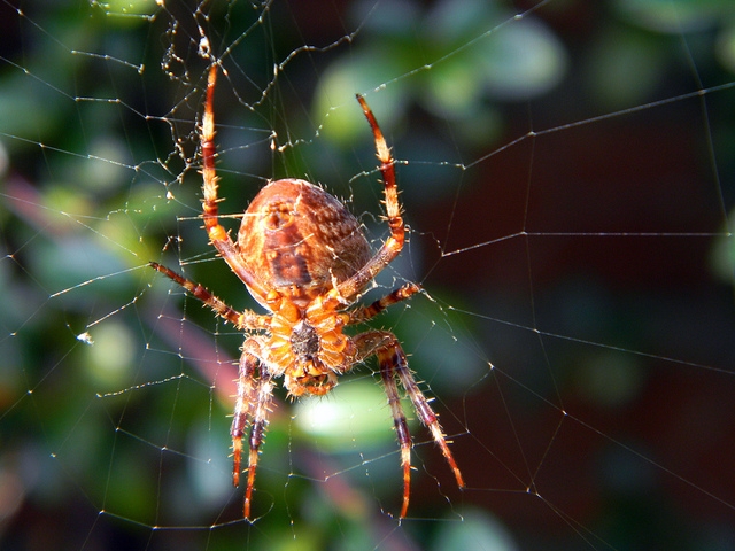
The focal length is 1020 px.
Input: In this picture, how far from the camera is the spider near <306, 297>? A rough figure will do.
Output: 6 cm
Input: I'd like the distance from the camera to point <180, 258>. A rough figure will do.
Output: 7 cm
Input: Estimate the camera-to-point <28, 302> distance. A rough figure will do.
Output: 7 cm
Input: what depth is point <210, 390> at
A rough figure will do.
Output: 7 cm
